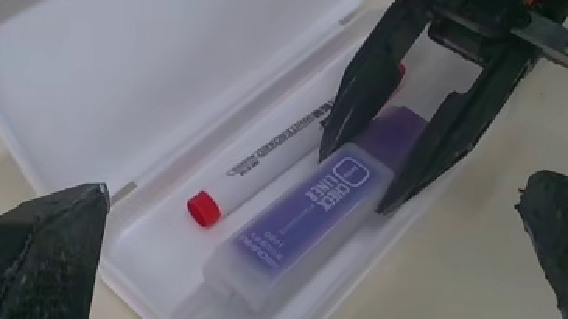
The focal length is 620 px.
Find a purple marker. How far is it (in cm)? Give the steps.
Location: (291, 238)
Opposite edges: (301, 183), (347, 239)
Apparent span = sqrt((347 - 301)**2 + (239 - 183)**2) = 72 px
True span ~ 2.7 cm
Distance = focal length * true span / apparent span = 620 * 2.7 / 72 = 23.2 cm
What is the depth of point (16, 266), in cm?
6.9
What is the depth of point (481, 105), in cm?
22.5
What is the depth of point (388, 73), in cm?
26.1
